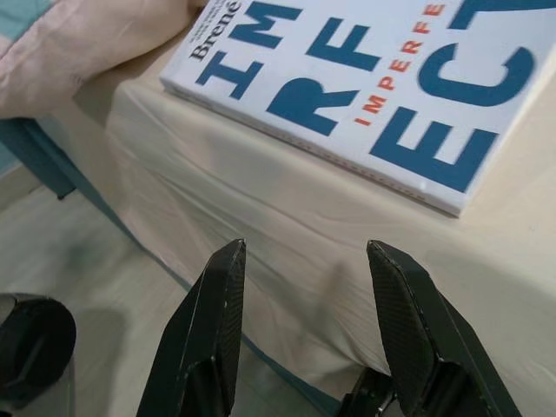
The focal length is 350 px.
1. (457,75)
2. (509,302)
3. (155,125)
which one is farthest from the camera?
(155,125)

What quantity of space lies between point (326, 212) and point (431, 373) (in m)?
0.09

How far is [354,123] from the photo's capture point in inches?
5.94

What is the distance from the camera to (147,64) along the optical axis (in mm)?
253

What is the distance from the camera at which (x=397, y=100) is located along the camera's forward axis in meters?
0.15

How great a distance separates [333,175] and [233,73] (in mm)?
90

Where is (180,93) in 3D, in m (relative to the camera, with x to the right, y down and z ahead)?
(-0.059, -0.067, 0.214)

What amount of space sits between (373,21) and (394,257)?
12.5 cm

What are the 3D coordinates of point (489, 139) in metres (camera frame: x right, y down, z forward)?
(0.074, -0.023, 0.124)

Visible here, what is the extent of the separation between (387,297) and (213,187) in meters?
0.13

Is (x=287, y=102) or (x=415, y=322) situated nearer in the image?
(x=415, y=322)

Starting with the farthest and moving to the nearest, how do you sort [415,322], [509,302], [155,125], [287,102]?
1. [155,125]
2. [287,102]
3. [509,302]
4. [415,322]

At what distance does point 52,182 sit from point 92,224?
13.1 cm

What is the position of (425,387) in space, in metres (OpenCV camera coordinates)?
(0.030, 0.037, 0.071)

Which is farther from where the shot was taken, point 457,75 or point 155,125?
point 155,125

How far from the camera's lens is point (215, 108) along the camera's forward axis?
0.640 feet

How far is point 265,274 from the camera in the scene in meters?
0.21

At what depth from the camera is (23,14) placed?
186 mm

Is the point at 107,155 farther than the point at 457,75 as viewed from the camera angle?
Yes

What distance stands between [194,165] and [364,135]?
10.2cm

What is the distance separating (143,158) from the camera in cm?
24.5

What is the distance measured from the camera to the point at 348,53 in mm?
167

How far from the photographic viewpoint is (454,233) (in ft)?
0.40
